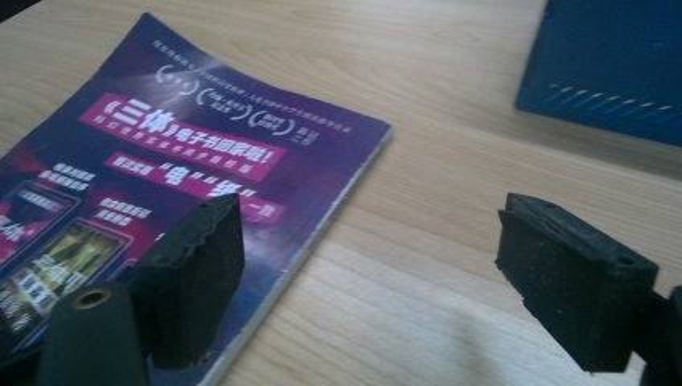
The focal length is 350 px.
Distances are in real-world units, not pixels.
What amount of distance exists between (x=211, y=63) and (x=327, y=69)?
0.076 metres

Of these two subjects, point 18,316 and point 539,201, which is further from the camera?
point 18,316

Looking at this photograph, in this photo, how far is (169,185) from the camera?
17.7 centimetres

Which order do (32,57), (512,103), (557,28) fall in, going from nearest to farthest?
1. (557,28)
2. (512,103)
3. (32,57)

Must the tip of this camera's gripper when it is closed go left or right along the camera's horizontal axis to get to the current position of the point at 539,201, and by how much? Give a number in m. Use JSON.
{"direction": "right", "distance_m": 0.037}

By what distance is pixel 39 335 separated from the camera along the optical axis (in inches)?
5.36

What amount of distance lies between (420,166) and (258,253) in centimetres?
8.9

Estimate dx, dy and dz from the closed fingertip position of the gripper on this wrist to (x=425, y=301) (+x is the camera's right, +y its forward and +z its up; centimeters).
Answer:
(2.5, 2.4, -3.4)

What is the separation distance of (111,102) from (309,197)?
0.477 feet

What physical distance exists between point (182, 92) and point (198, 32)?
0.367 feet

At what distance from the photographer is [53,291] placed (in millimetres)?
149

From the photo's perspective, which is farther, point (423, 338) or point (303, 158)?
point (303, 158)

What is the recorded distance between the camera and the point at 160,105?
0.211m

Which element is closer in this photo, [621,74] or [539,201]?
[539,201]

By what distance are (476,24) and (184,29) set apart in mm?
241

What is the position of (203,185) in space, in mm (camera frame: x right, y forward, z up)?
(-68, 174, 4)

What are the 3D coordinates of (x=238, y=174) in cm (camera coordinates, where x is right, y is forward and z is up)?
(-5.1, 17.6, 1.0)

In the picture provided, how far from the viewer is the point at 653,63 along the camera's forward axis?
0.466 ft

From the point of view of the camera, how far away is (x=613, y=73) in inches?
5.98

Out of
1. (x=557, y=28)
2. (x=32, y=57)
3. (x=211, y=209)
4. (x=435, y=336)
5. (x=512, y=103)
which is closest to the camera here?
(x=211, y=209)

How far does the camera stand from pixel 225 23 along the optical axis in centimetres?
29.9

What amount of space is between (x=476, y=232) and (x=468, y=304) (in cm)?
3.2

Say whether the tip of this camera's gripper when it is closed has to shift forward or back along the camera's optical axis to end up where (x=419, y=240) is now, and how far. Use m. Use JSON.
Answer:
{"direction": "forward", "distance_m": 0.040}

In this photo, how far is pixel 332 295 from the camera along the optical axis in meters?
0.143

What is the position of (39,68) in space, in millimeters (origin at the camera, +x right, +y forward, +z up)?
(-261, 302, 109)

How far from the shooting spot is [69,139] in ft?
0.659

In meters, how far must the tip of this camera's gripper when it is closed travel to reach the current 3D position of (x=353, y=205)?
0.056
